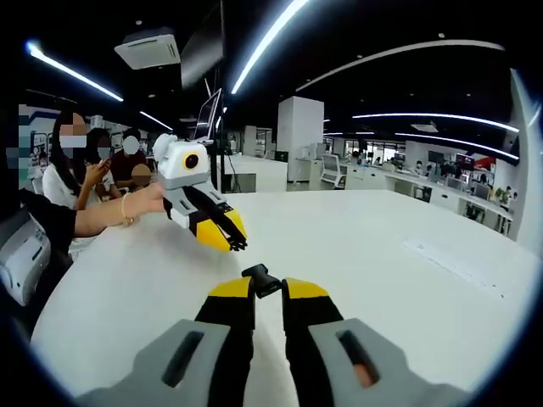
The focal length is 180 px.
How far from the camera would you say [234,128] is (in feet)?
17.386

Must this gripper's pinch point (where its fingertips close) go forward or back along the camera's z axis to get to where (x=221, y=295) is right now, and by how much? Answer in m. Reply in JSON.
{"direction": "back", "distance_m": 0.042}

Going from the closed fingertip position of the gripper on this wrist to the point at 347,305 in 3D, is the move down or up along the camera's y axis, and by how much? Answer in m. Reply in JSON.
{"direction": "down", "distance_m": 0.053}

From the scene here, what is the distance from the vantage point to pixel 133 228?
0.291 m

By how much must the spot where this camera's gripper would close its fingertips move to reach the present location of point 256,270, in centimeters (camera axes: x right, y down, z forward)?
(-2.3, -0.4, 0.2)

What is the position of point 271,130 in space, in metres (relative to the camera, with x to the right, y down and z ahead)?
(-0.013, -2.353, 5.463)

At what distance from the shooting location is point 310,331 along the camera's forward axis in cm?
5.7

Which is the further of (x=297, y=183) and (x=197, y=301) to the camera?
(x=297, y=183)

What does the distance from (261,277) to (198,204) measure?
6.50 inches

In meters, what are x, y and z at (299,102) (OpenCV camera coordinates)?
(0.764, -2.798, 4.379)

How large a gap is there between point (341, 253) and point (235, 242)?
163 millimetres

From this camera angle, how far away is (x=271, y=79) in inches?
142.79

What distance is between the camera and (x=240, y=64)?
2.916 metres

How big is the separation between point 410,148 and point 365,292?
18.506ft

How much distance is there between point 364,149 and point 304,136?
205.5 cm

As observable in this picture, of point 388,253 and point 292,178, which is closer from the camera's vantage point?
point 388,253

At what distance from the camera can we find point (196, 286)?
17.8cm

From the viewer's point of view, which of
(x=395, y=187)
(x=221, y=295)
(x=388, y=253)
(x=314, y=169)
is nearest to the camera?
(x=221, y=295)

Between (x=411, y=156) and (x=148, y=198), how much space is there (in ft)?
18.790

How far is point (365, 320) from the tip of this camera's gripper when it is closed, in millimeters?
101

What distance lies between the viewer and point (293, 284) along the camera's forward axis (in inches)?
3.99

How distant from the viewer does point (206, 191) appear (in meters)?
0.256

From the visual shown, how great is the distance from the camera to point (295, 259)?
0.244 m

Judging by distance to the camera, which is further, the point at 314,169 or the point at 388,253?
the point at 314,169

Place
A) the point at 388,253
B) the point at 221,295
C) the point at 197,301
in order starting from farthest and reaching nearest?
the point at 388,253 > the point at 197,301 > the point at 221,295

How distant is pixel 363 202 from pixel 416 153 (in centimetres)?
509.2

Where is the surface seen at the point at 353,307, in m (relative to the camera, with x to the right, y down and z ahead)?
(0.086, 0.109, 0.151)
